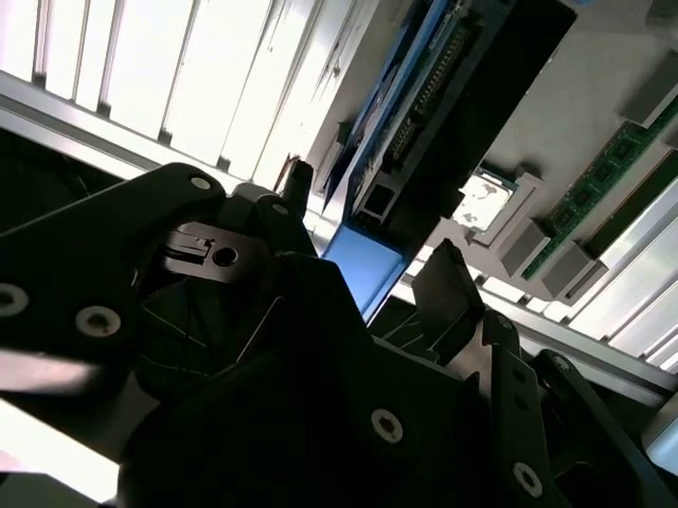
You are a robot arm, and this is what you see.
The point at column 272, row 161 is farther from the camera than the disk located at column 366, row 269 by fifteen centimetres.
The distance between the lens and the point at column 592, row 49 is twenty-two centimetres.
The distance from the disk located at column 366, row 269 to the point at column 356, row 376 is five centimetres.
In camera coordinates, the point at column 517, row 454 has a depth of seven centimetres.
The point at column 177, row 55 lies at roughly twenty-four centimetres from the camera.
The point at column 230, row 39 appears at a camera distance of twenty-four centimetres.
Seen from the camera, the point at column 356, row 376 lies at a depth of seven centimetres.
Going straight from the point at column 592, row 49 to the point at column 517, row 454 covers twenty-four centimetres.
